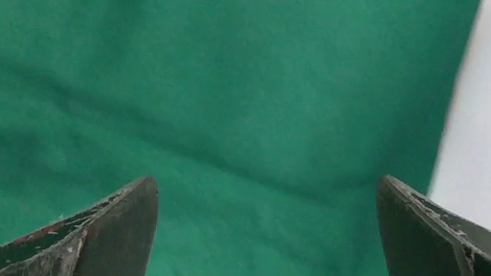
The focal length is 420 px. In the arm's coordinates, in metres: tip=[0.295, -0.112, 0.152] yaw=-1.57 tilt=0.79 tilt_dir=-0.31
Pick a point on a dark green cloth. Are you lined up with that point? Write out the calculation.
Dark green cloth: pixel (205, 42)
Where the gripper would land, going straight down: (208, 134)
Error right in the picture ≈ -0.001 m
Error up in the picture ≈ 0.060 m
Picture right, in the arm's axes = (cos(yaw), sin(yaw)) = (cos(-1.57), sin(-1.57)) = (0.001, -1.000)
Picture up, in the arm's axes = (-sin(yaw), cos(yaw)) = (1.000, 0.001)
Move = error right * picture right + error up * picture up = -0.001 * (0.001, -1.000) + 0.060 * (1.000, 0.001) = (0.060, 0.001) m
Target = tip + move = (0.295, -0.112) + (0.060, 0.001) = (0.355, -0.111) m
Length of the move = sqrt(0.060^2 + 0.001^2) = 0.060 m
Lined up (within 0.02 m)? 0.060 >= 0.02, so no
